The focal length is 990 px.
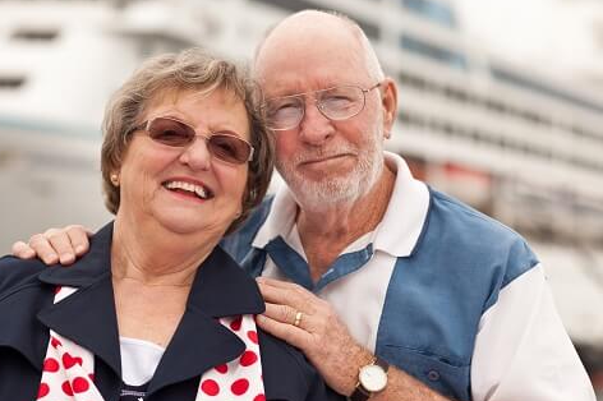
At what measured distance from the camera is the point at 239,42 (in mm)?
17059

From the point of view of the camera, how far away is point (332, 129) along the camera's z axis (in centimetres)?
272

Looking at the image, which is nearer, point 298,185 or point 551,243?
point 298,185

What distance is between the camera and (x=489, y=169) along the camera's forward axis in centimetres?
2399

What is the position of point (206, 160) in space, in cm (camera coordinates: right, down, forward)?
(-21, -9, 223)

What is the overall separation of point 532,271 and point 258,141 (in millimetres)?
798

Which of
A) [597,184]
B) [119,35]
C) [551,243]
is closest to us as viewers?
[119,35]

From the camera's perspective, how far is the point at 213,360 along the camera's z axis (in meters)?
2.14

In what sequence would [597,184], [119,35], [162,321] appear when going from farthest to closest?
[597,184], [119,35], [162,321]

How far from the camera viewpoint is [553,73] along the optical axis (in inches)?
1086

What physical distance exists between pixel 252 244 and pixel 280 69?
23.1 inches

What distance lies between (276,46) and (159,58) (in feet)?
1.66

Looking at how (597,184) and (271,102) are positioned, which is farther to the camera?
(597,184)

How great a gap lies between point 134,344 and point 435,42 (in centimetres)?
2143

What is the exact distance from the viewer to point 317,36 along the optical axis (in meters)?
2.74

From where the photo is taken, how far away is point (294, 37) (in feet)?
9.02

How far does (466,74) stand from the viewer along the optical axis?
2371cm

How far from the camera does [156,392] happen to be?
2104 millimetres

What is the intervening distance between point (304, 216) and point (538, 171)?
24.0 metres

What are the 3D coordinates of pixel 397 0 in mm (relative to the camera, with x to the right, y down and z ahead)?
(2114, -4382, 21573)

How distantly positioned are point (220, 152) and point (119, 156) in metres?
0.26

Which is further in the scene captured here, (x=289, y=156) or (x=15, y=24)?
(x=15, y=24)

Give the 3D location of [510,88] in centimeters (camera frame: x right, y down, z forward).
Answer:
(540, -289, 2538)
